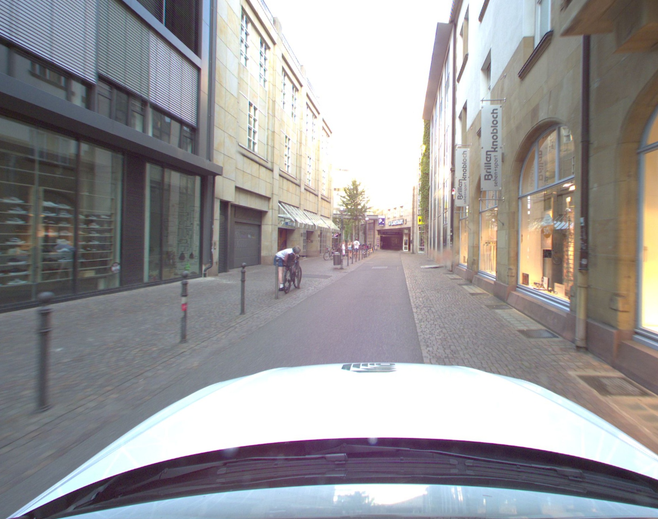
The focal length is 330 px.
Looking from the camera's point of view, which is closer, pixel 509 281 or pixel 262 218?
pixel 509 281

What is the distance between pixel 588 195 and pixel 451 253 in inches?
465

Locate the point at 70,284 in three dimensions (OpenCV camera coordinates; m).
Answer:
(-6.89, 0.62, 9.70)

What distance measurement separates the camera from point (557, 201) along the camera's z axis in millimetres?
6069

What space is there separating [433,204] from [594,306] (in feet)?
70.2

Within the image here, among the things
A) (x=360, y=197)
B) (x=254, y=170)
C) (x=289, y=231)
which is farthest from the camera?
(x=360, y=197)

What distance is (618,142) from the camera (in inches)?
137

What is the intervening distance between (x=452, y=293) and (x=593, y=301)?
4.91m

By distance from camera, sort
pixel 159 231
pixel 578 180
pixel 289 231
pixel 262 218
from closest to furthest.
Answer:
pixel 578 180, pixel 159 231, pixel 262 218, pixel 289 231

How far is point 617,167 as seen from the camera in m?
3.51

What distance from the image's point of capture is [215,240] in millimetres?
13706

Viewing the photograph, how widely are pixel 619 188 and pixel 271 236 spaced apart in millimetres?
17316

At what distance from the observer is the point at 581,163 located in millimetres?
4005

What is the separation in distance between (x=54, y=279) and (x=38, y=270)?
6.40ft

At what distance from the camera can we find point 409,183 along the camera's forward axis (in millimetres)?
39260

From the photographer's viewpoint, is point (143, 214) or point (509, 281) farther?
point (143, 214)

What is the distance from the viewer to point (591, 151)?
3.96 m

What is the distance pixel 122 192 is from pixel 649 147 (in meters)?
11.0

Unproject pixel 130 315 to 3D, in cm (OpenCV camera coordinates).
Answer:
(-376, 103, 682)

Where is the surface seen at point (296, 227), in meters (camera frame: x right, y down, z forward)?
(-2.31, -2.40, 24.53)

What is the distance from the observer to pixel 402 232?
49542 millimetres

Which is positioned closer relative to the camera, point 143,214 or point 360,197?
point 143,214

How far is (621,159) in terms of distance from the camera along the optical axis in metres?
3.48
